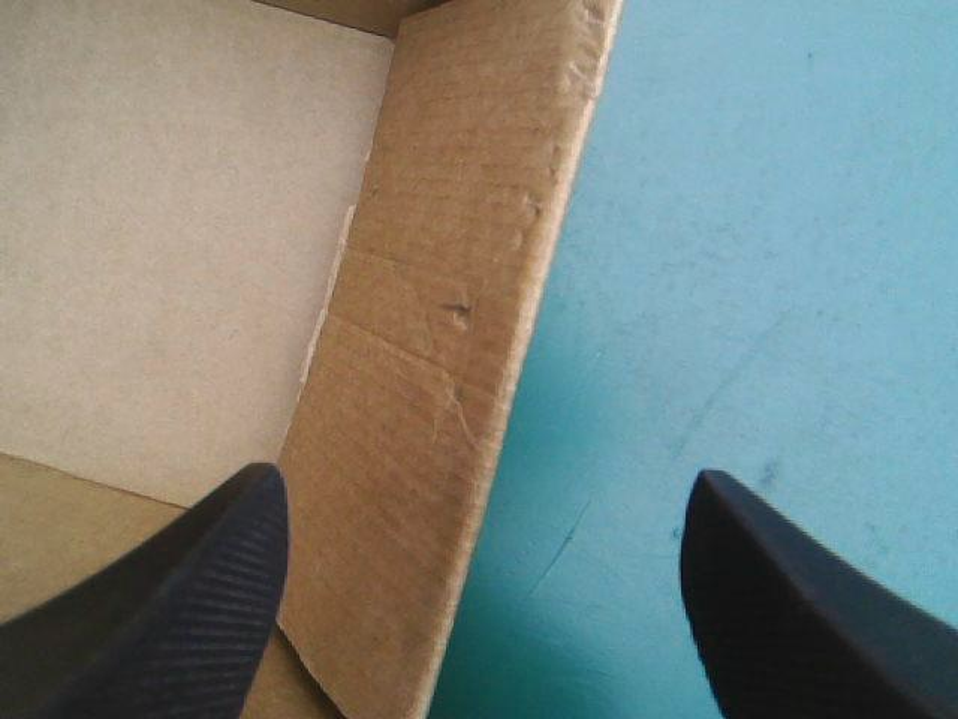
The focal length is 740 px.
lateral correction for the box at <207, 315>: left: 97 millimeters
